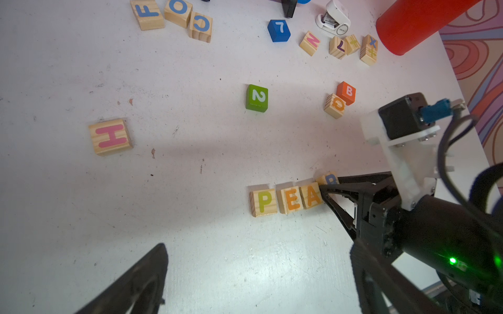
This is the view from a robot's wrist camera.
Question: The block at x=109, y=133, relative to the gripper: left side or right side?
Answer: Left.

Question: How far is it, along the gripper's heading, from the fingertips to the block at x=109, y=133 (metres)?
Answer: ~0.108 m.

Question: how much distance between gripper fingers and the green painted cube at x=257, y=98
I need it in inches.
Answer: ~7.8 in.

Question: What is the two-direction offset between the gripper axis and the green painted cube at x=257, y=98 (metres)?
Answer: 0.008 m right / 0.041 m up.

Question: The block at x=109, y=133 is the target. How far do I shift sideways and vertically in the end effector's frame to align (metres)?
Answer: 0.147 m left / 0.024 m up.

